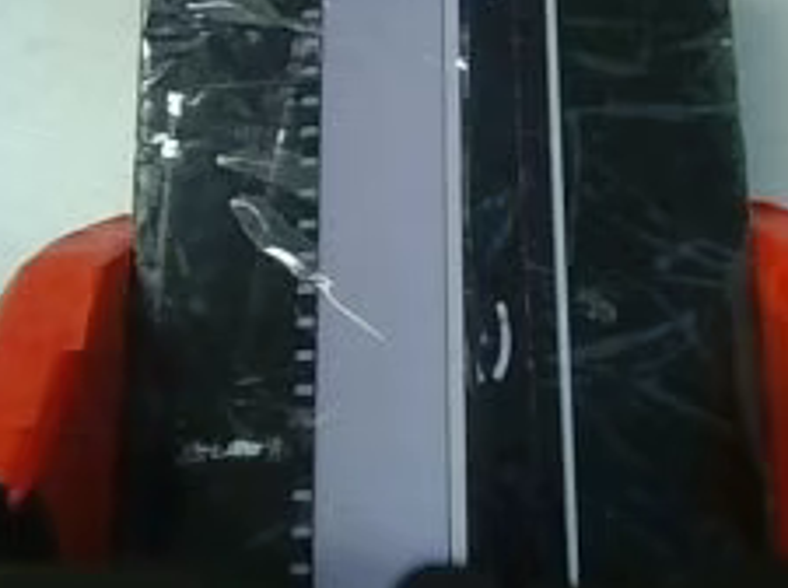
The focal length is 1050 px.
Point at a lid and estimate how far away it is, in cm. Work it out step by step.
Pixel: (443, 124)
Endpoints: (137, 213), (742, 180)
Span in pixels = √((742 - 137)² + (213 - 180)²) = 606 px
True span ≈ 6.1 cm
Distance from the camera = focal length × true span / span in pixels = 1050 × 6.1 / 606 = 10.6 cm
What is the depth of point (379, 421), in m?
0.100
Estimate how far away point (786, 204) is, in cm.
11.7
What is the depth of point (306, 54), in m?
0.109
